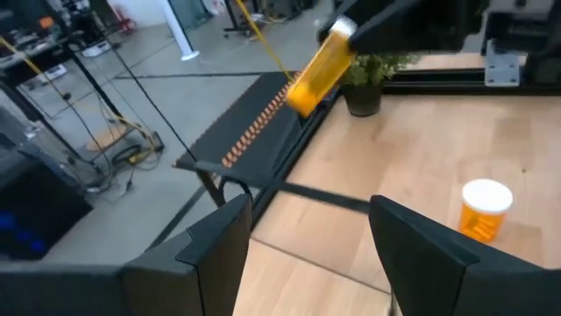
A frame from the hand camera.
Would it be false to say the white cap at pixel <486, 194> is to the left of the orange medicine bottle at pixel <334, 57> from the camera's view?
Yes.

In image coordinates where x increases rightward, what sign, negative or positive, does the horizontal displacement from the orange medicine bottle at pixel <334, 57> to the white cap at pixel <486, 194> have?
Positive.

Raising the minimum range of a depth filter until one of the white cap at pixel <486, 194> or the orange medicine bottle at pixel <334, 57> is dropped, which goes first?
The orange medicine bottle.

